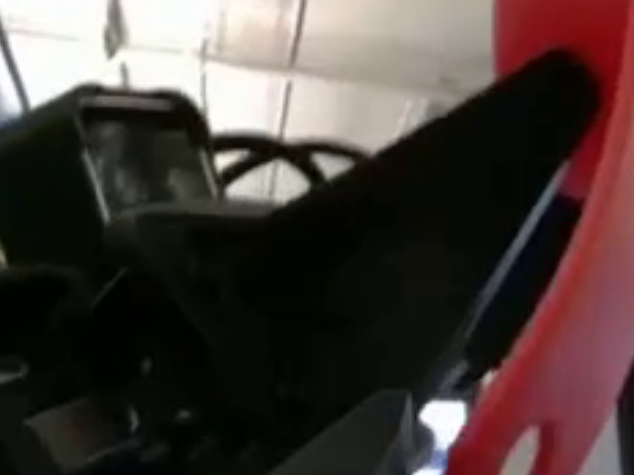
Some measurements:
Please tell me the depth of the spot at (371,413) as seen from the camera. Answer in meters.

0.096

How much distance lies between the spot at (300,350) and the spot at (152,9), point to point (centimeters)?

223.9

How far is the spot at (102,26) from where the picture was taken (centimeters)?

232.1

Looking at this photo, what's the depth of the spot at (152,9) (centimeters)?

229.3

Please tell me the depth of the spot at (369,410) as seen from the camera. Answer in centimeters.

9.7

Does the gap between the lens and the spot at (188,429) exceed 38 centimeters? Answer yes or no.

No.

